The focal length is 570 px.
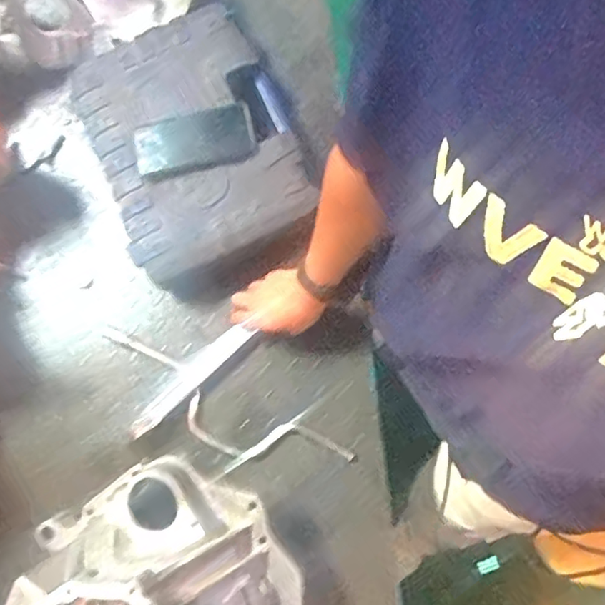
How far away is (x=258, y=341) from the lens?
0.795 meters

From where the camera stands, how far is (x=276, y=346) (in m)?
0.797

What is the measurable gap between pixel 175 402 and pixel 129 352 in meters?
0.103

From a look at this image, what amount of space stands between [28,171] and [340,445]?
2.037ft

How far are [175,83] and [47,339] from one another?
407 mm

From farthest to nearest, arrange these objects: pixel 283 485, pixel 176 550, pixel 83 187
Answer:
pixel 83 187 → pixel 283 485 → pixel 176 550

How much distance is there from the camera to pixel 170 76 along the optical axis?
2.571 feet

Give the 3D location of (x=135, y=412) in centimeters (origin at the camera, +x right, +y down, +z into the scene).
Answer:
(-23.6, 15.5, 80.0)

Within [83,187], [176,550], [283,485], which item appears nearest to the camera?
[176,550]

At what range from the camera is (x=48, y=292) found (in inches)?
32.79

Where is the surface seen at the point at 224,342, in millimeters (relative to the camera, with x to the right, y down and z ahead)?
(-108, 55, 791)

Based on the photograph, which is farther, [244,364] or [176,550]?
[244,364]

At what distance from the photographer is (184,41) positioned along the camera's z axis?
2.582 ft

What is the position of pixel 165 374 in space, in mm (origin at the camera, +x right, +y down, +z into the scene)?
(-194, 102, 802)

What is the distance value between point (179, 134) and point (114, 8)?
0.735 feet

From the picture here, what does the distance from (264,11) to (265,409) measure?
0.581 metres

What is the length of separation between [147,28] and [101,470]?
0.642m

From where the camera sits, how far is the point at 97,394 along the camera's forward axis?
0.805 meters

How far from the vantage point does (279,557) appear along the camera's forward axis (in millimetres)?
672

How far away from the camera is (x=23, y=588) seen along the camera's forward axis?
1.944 feet

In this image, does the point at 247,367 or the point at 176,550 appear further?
the point at 247,367

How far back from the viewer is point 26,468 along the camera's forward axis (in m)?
0.753
